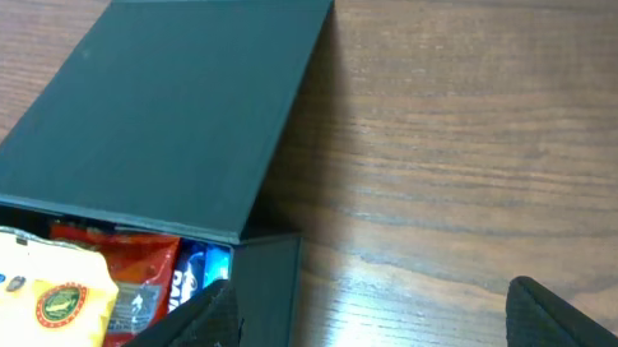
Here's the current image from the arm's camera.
the lid at pixel column 136, row 148 offset from gripper (L/R):
0.14 metres to the left
approach-axis distance from the jaw tips to the lid at pixel column 136, row 148:
0.16 metres
the yellow packet at pixel column 41, row 287 horizontal side vs hand:
left
L/R of the blue packet at pixel column 187, row 273 w.r.t. gripper:
left
